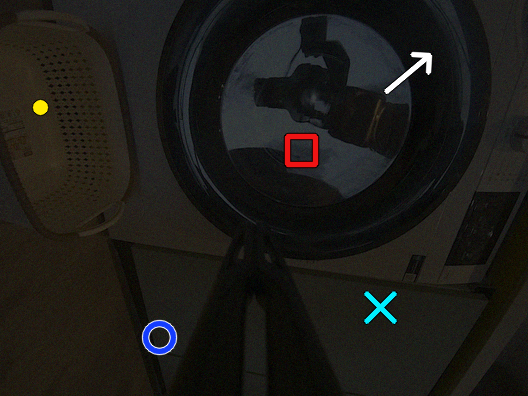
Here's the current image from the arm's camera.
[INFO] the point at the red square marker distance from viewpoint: 464 millimetres
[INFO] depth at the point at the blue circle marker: 777 millimetres
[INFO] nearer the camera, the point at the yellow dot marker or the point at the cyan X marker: the point at the yellow dot marker
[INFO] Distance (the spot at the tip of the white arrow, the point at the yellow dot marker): 631 millimetres
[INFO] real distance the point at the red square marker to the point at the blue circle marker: 686 millimetres
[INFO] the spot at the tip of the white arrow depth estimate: 358 millimetres
